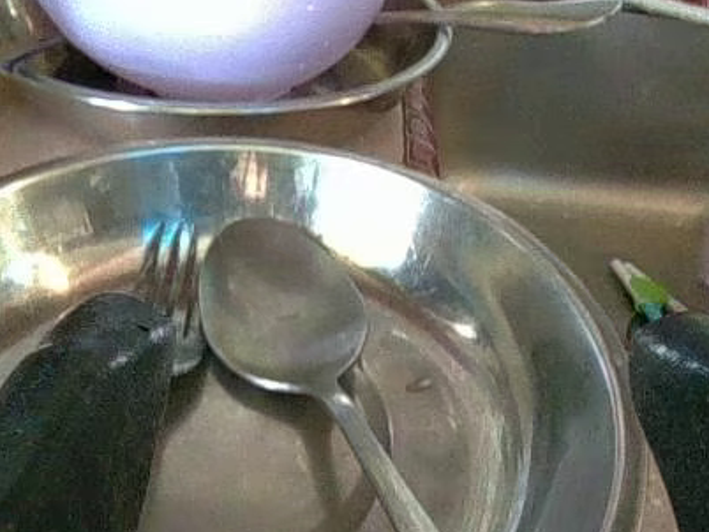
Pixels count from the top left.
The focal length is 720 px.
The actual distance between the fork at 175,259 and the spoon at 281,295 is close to 1.2 inches.
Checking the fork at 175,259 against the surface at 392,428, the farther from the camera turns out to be the fork at 175,259.
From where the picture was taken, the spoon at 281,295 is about 7.0 inches away.
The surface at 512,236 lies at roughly 7.0 inches from the camera.
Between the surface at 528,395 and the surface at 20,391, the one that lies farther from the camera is the surface at 528,395.
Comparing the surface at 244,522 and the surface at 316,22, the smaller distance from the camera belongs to the surface at 244,522.
